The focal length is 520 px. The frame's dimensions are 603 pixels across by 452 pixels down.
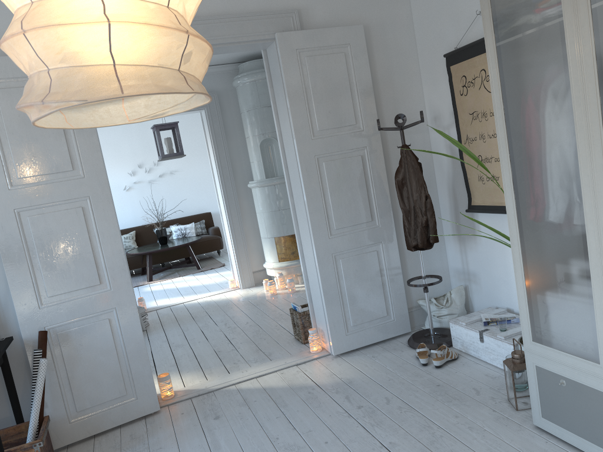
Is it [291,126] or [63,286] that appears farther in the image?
[291,126]

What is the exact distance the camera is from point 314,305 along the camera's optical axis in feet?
13.4

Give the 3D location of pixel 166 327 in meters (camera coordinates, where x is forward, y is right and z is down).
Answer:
(5.56, -1.43, 0.98)

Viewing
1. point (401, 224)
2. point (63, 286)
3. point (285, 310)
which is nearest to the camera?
point (63, 286)

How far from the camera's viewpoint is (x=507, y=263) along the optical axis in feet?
11.7

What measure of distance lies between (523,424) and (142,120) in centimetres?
239

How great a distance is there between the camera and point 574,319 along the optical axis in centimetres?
416

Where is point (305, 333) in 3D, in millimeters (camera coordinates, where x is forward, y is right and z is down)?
(4292, 36, 805)

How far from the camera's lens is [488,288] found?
151 inches

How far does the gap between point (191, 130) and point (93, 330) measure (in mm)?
7614

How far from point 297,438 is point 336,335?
1120mm

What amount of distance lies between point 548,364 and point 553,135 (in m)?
2.64

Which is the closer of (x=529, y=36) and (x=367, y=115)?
(x=367, y=115)

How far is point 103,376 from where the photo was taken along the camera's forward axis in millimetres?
3289

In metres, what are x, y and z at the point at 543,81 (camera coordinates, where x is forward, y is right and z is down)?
(4.55, 2.11, -1.34)

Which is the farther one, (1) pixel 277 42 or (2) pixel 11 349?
(1) pixel 277 42

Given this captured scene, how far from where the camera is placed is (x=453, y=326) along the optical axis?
361 cm

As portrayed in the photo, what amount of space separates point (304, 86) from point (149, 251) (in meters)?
5.62

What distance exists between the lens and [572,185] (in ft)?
13.7

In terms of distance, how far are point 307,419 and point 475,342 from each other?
4.01 ft

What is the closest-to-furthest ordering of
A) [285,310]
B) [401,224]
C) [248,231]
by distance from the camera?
[401,224]
[285,310]
[248,231]

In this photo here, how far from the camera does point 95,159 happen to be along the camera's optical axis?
3221 millimetres

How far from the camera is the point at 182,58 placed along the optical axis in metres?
0.84
